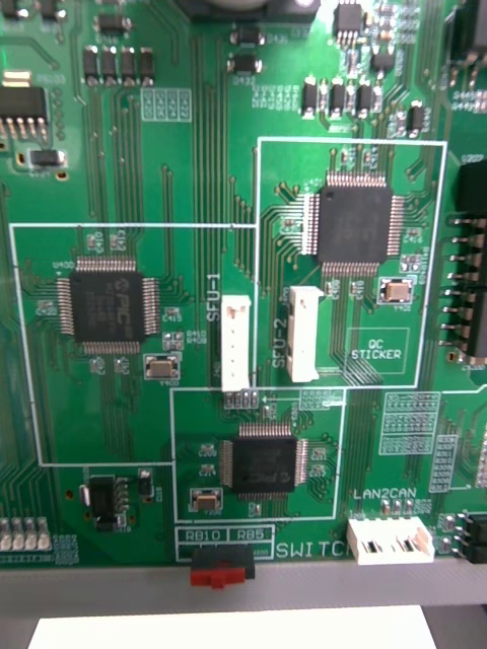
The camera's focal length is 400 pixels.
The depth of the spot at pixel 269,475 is 0.06 m.
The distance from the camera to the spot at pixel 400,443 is 0.06 m.
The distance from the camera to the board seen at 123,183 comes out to 0.05 m.
